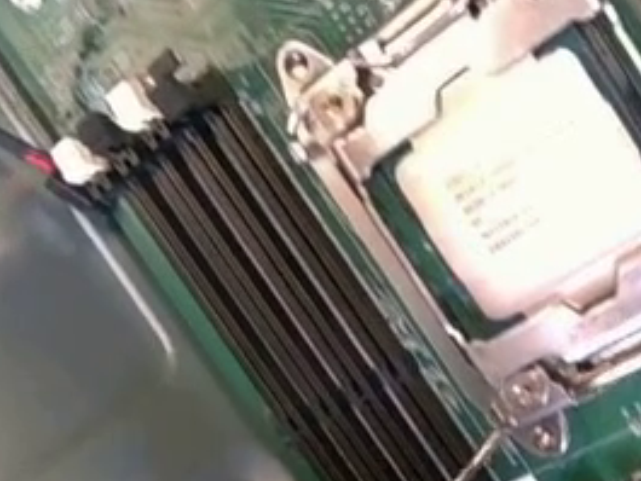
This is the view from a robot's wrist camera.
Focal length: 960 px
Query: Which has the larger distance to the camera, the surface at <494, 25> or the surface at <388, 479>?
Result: the surface at <388, 479>
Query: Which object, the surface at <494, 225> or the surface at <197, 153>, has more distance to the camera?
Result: the surface at <197, 153>
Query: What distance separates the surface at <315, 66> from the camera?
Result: ~20.4 centimeters
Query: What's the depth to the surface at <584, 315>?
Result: ~18.6 centimeters
